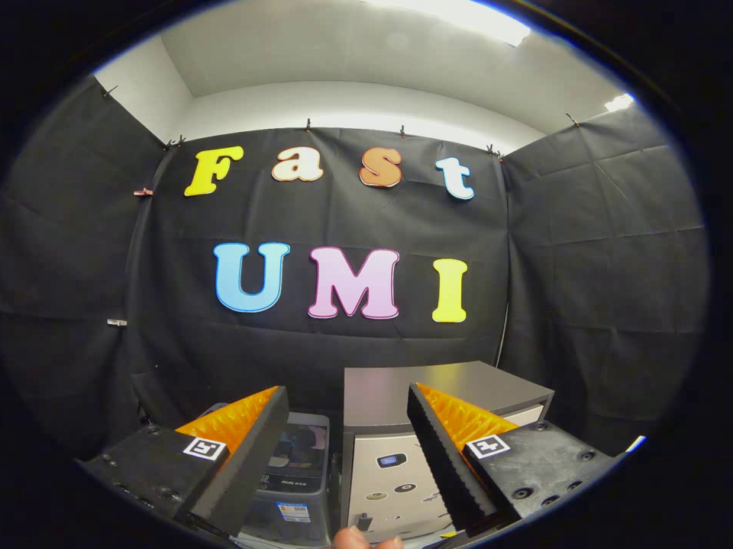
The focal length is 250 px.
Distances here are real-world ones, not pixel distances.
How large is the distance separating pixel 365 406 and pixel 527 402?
29.8cm

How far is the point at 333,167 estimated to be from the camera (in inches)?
43.33

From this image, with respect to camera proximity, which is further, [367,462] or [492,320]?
[492,320]

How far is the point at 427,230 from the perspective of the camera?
3.641 ft

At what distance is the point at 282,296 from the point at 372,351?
0.440 m

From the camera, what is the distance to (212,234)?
943mm

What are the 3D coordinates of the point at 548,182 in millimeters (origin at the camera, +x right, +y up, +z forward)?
(938, 548, 943)

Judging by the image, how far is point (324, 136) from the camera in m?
1.132

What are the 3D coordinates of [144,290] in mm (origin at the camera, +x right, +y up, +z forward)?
(-1024, -69, 820)

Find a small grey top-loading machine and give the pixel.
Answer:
[294,473]

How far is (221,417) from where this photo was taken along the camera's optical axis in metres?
0.086

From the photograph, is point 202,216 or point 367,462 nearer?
point 367,462

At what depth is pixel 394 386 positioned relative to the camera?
0.475 meters

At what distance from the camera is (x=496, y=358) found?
1056mm

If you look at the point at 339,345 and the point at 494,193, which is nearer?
the point at 339,345

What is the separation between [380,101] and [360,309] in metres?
1.497

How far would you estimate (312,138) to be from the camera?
1124 mm

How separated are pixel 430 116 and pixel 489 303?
53.57 inches
